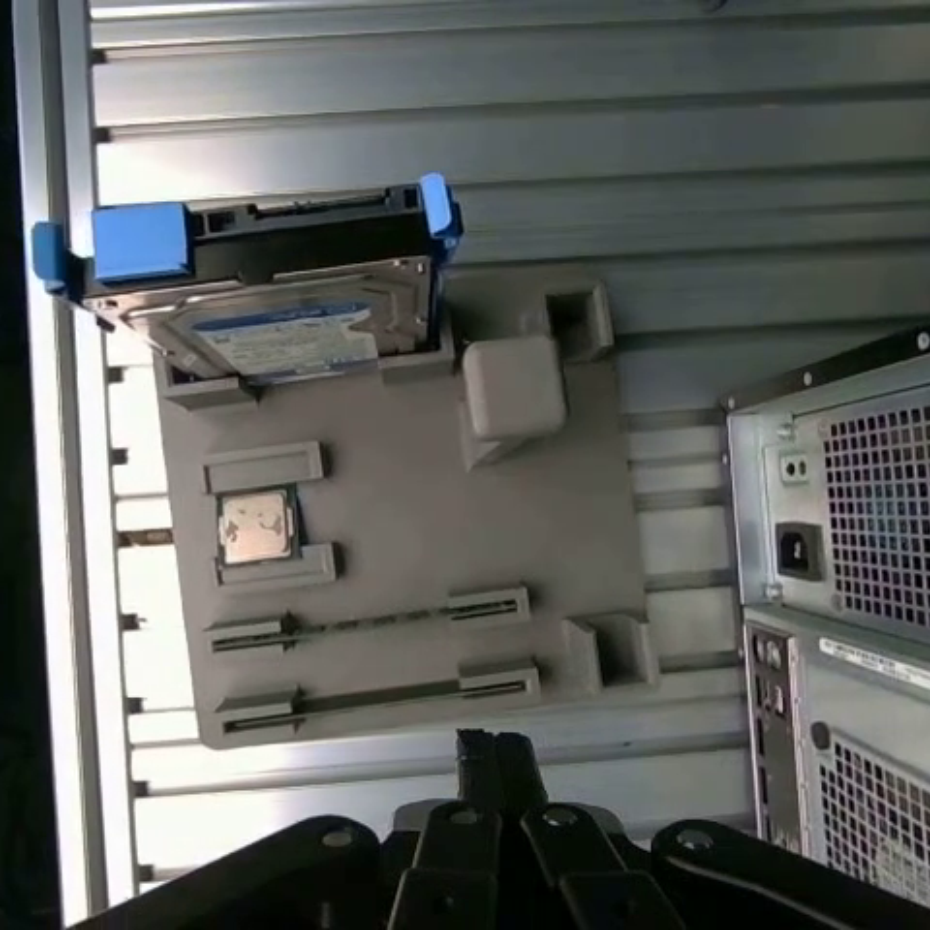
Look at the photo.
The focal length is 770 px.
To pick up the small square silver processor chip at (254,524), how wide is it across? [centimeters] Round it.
3 centimeters
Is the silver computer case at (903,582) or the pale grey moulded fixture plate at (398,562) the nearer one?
The silver computer case
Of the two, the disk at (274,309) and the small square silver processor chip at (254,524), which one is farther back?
The small square silver processor chip
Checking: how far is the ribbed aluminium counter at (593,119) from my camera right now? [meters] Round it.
0.38 meters
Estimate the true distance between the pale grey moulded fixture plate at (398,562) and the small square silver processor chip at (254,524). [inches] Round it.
3 inches
